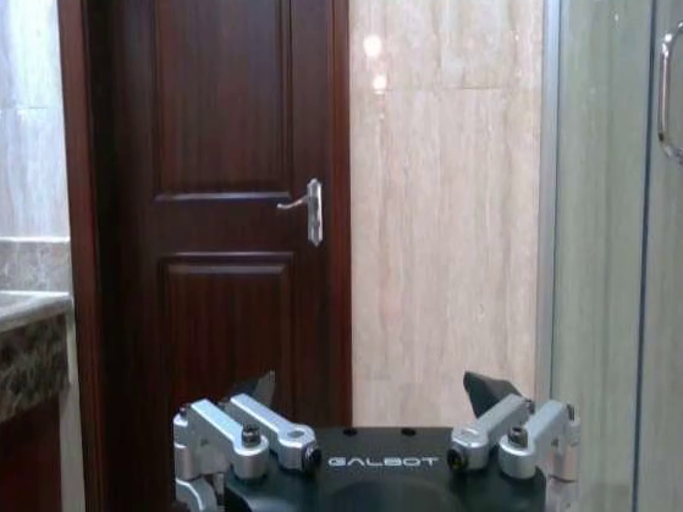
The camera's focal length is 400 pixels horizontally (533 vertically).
the spot at pixel x=455, y=6 camera range	41 inches
lens-to-spot at pixel x=611, y=408 distance	30 inches
depth to the spot at pixel x=43, y=466	47 inches
more remote of the spot at pixel x=67, y=463 and the spot at pixel x=424, y=161	the spot at pixel x=67, y=463
distance camera to the spot at pixel x=22, y=318	41 inches
camera-to-spot at pixel x=154, y=88 distance	49 inches
